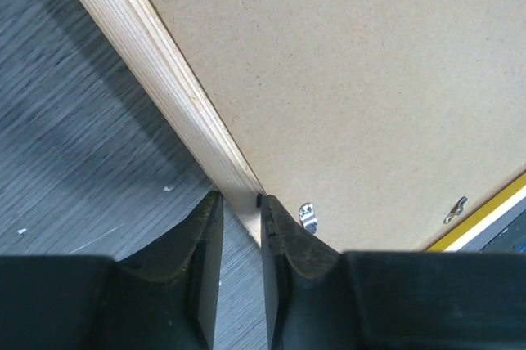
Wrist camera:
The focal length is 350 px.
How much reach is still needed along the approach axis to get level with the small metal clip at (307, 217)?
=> 1.5 centimetres
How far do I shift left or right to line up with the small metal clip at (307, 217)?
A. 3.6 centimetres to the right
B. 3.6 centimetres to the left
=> A. 3.6 centimetres to the right
